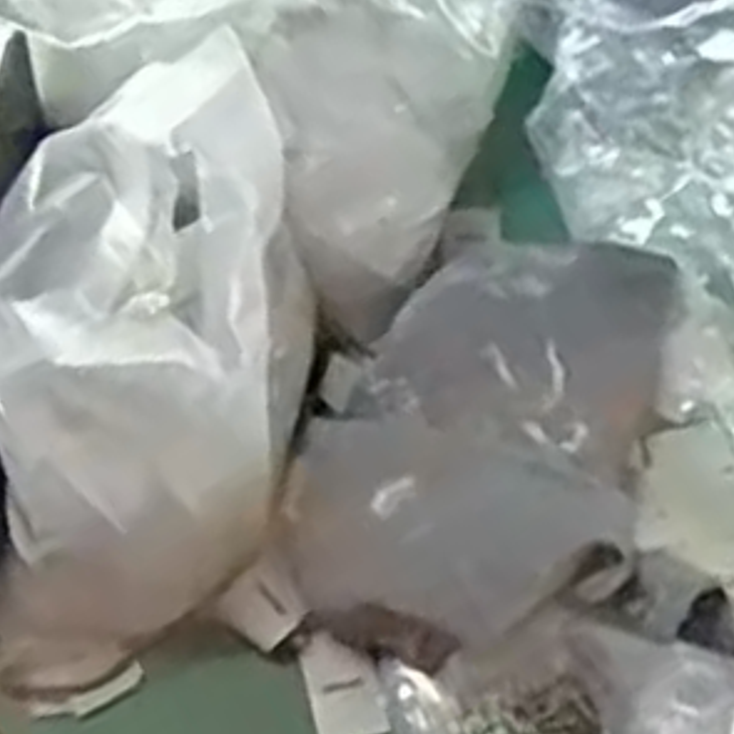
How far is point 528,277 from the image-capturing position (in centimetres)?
64.0

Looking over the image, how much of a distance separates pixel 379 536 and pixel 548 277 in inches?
6.35

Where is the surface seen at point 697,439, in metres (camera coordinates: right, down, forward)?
(0.134, 0.029, 0.634)

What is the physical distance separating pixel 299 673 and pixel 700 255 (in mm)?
225

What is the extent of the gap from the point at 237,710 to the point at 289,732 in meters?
0.02

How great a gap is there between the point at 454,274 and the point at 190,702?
0.20m

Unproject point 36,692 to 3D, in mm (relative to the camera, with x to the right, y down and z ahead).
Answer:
(-118, 117, 546)

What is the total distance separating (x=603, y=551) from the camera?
47.8 cm

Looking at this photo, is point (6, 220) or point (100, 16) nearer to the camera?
point (6, 220)

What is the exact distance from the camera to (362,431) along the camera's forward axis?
0.58m

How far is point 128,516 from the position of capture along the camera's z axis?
0.52 meters

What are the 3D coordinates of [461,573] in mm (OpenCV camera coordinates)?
(31, 68, 509)

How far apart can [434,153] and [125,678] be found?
252mm

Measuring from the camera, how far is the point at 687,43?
0.65 metres

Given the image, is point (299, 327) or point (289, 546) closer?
point (289, 546)

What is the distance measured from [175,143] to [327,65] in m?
0.14

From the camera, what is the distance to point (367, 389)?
22.99 inches

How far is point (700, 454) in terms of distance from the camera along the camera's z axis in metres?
0.63

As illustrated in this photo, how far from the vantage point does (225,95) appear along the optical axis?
53.4 centimetres

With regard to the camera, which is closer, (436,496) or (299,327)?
(436,496)

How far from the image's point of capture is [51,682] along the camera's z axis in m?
0.55
